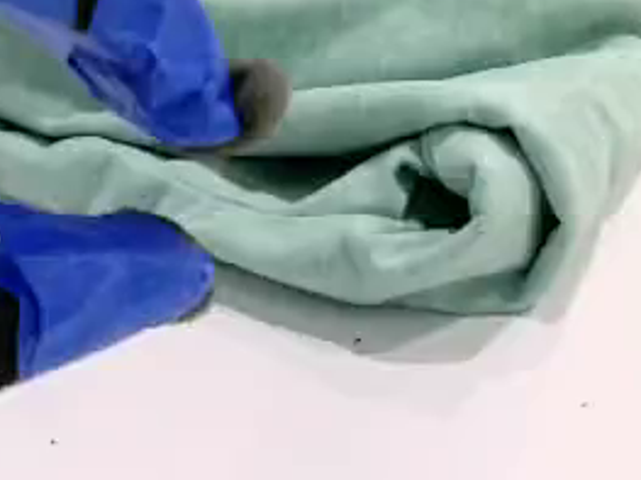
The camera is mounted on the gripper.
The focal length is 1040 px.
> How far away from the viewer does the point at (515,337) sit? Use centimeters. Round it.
Its depth is about 18 cm.
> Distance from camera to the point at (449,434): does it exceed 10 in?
Nope.
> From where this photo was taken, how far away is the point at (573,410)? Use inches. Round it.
Close to 6 in.
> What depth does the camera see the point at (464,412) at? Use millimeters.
It's 165 mm away.
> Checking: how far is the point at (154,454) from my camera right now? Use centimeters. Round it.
Depth: 16 cm.
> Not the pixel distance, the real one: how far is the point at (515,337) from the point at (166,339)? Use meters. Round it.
Somewhere around 0.06 m.
